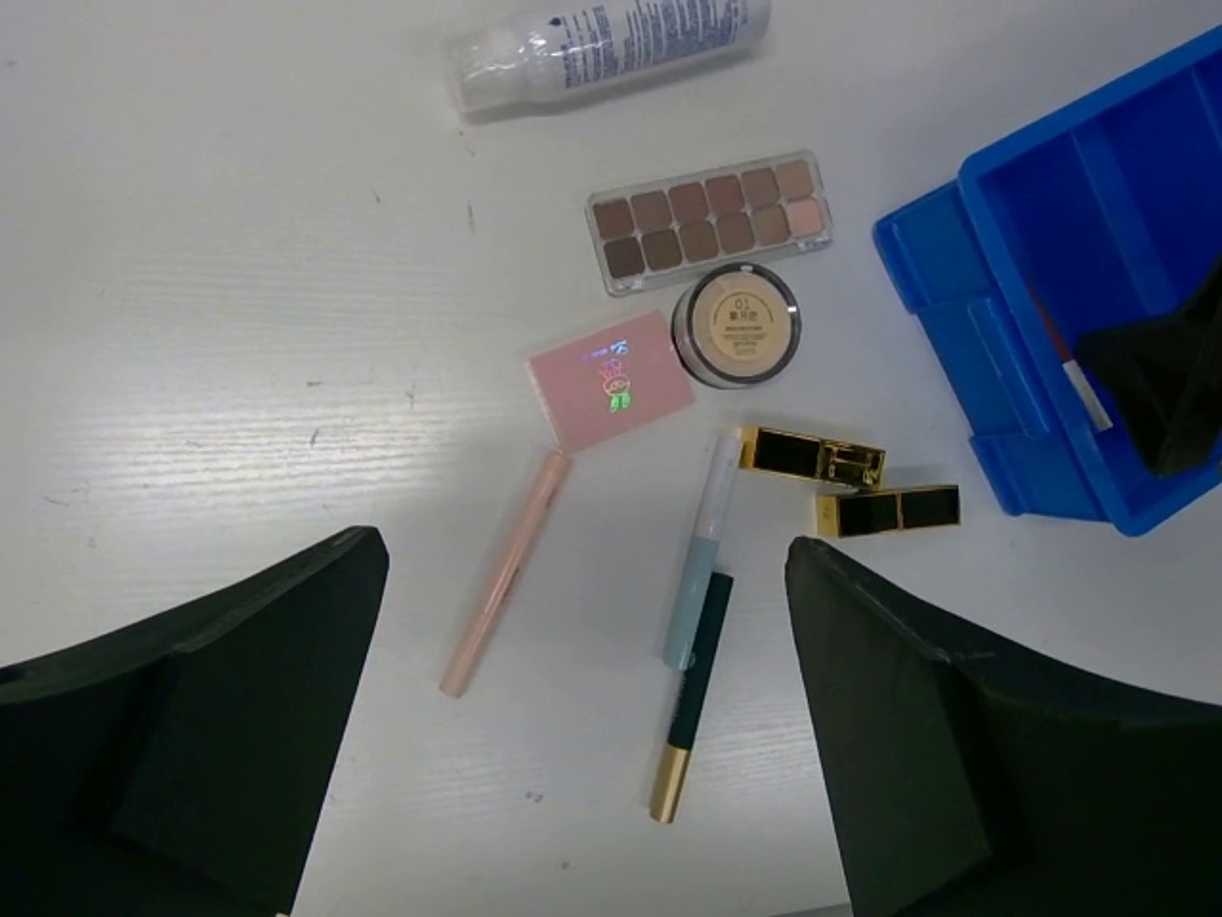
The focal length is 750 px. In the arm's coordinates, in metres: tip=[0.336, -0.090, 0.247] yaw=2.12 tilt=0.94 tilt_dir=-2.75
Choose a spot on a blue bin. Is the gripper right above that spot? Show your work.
Blue bin: pixel (1093, 209)
Where the gripper would land: (501, 518)
Offset right in the picture: about 0.297 m
Offset up in the picture: about 0.162 m
Picture right, in the arm's axes = (cos(yaw), sin(yaw)) = (cos(2.12), sin(2.12)) = (-0.522, 0.853)
Picture up, in the arm's axes = (-sin(yaw), cos(yaw)) = (-0.853, -0.522)
Move = offset right * picture right + offset up * picture up = 0.297 * (-0.522, 0.853) + 0.162 * (-0.853, -0.522) = (-0.293, 0.169) m
Goal = tip + move = (0.336, -0.090) + (-0.293, 0.169) = (0.043, 0.079) m
Distance to move = sqrt((-0.293)^2 + 0.169^2) = 0.338 m
Lined up (within 0.02 m)? 0.338 >= 0.02, so no
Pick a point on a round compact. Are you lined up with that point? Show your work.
Round compact: pixel (736, 329)
Where the gripper would land: (501, 518)
Offset right in the picture: about 0.114 m
Offset up in the picture: about 0.096 m
Picture right, in the arm's axes = (cos(yaw), sin(yaw)) = (cos(2.12), sin(2.12)) = (-0.522, 0.853)
Picture up, in the arm's axes = (-sin(yaw), cos(yaw)) = (-0.853, -0.522)
Move = offset right * picture right + offset up * picture up = 0.114 * (-0.522, 0.853) + 0.096 * (-0.853, -0.522) = (-0.141, 0.047) m
Goal = tip + move = (0.336, -0.090) + (-0.141, 0.047) = (0.195, -0.043) m
Distance to move = sqrt((-0.141)^2 + 0.047^2) = 0.149 m
Lined up (within 0.02 m)? 0.149 >= 0.02, so no
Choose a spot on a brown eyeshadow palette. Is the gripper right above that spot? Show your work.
Brown eyeshadow palette: pixel (669, 230)
Where the gripper would land: (501, 518)
Offset right in the picture: about 0.084 m
Offset up in the picture: about 0.150 m
Picture right, in the arm's axes = (cos(yaw), sin(yaw)) = (cos(2.12), sin(2.12)) = (-0.522, 0.853)
Picture up, in the arm's axes = (-sin(yaw), cos(yaw)) = (-0.853, -0.522)
Move = offset right * picture right + offset up * picture up = 0.084 * (-0.522, 0.853) + 0.150 * (-0.853, -0.522) = (-0.172, -0.007) m
Goal = tip + move = (0.336, -0.090) + (-0.172, -0.007) = (0.164, -0.097) m
Distance to move = sqrt((-0.172)^2 + (-0.007)^2) = 0.172 m
Lined up (within 0.02 m)? 0.172 >= 0.02, so no
